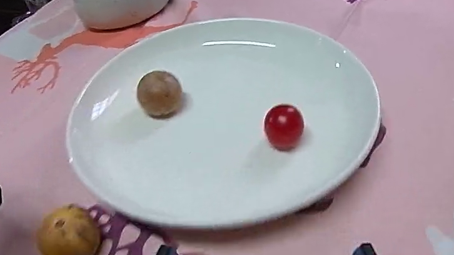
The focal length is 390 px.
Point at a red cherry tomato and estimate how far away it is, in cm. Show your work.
Position in the image: (284, 122)
Edge pixels: (283, 104), (283, 149)
Size in pixels = 149 - 104 = 45 px
Real size ≈ 3.4 cm
Depth = focal length × real size / size in pixels = 390 × 3.4 / 45 = 29.5 cm
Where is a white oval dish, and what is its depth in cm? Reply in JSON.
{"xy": [204, 167], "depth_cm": 29.0}
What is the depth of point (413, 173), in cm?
28.2
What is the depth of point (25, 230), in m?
0.258
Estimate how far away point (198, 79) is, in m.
0.363
